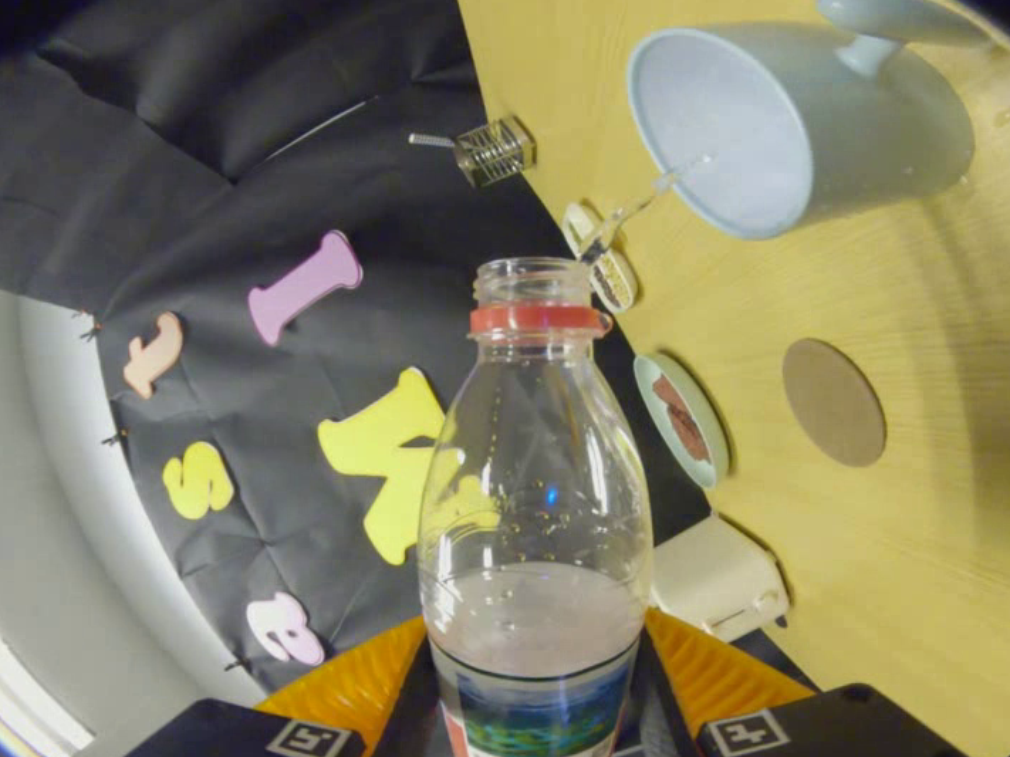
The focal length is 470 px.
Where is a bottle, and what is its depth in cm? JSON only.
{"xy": [536, 520], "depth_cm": 9.6}
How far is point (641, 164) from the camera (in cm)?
32.7
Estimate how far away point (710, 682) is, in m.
0.09
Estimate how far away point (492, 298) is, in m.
0.10
